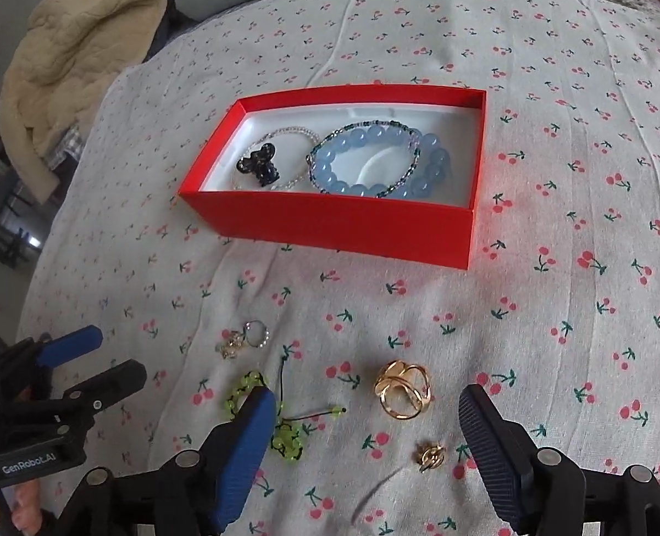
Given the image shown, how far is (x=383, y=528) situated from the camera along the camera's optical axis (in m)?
0.121

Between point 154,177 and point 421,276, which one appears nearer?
point 421,276

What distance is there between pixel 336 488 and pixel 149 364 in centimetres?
15.9

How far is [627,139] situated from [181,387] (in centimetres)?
36.9

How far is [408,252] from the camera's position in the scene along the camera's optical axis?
18.1 centimetres

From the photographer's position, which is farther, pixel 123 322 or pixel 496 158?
pixel 123 322

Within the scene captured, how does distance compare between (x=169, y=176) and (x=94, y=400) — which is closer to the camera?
(x=94, y=400)

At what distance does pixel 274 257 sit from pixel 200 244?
0.223 ft

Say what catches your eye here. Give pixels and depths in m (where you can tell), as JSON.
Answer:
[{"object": "blue bead bracelet", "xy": [378, 161]}, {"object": "dark charm", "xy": [259, 168], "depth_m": 0.198}, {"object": "cherry-print sheet", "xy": [614, 302], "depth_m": 0.132}]

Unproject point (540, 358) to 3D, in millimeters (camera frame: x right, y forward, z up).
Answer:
(101, 136, -42)

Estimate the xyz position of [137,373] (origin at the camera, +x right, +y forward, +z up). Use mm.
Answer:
(-112, 166, -57)

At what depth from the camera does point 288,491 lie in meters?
0.145

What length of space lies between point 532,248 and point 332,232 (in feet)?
0.375

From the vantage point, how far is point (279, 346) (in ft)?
0.621

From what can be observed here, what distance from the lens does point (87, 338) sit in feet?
0.677

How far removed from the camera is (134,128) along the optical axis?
45.6 cm

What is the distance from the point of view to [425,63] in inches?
10.33

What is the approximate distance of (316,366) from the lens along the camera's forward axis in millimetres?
177
